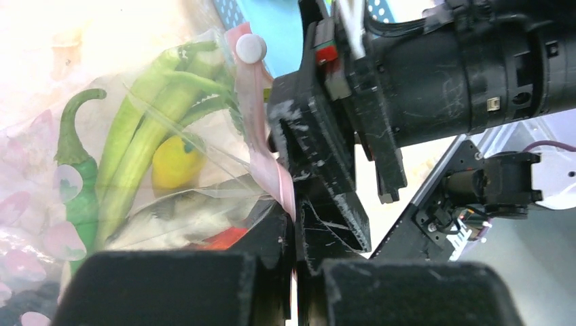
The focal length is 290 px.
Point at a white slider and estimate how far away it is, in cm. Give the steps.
Pixel: (250, 47)
Opposite edges: (236, 49), (266, 49)
Apparent size = 266 - 236 = 30 px
Actual size ≈ 1.7 cm
Depth = focal length × actual size / apparent size = 290 × 1.7 / 30 = 16.4 cm
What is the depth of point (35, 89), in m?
0.304
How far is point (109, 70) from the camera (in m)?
0.333
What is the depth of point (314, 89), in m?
0.095
